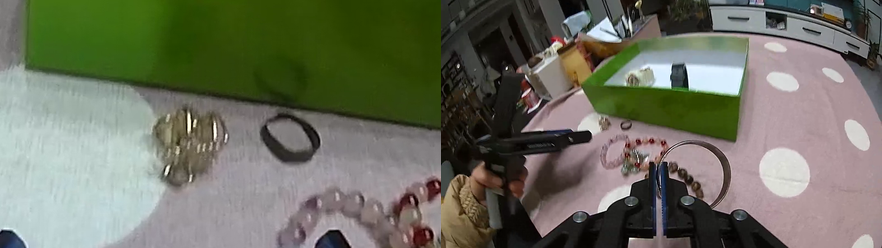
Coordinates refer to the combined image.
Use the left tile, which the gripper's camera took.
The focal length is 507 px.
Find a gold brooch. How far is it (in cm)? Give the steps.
Pixel: (187, 139)
Opposite edges: (182, 106), (198, 176)
Size in the image = √((198 − 182)² + (176 − 106)²) = 72 px
True size ≈ 2.3 cm
Distance from the camera = focal length × true size ÷ size in the image = 507 × 2.3 ÷ 72 = 16.2 cm
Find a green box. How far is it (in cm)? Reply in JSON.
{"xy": [317, 12], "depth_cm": 14.5}
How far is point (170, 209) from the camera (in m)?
0.153
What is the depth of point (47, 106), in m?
0.162
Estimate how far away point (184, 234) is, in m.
0.149
